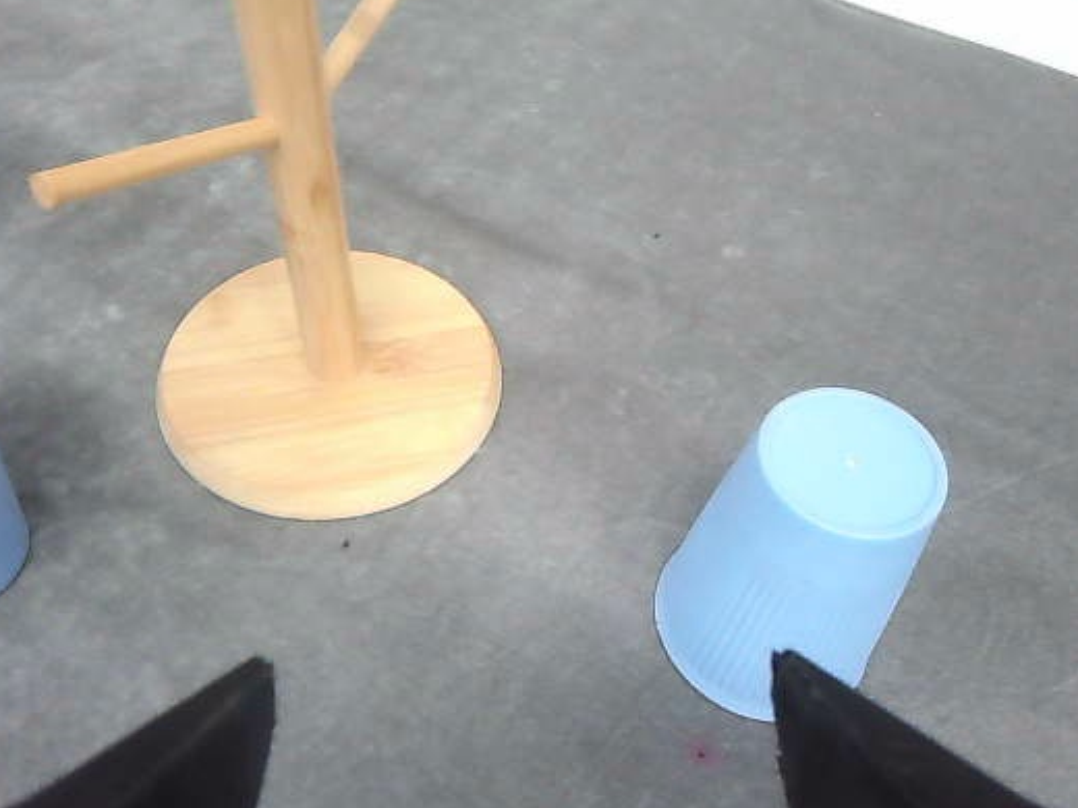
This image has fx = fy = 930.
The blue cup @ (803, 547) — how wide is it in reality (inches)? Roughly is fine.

Roughly 3in.

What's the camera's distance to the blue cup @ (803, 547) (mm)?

Roughly 279mm from the viewpoint.

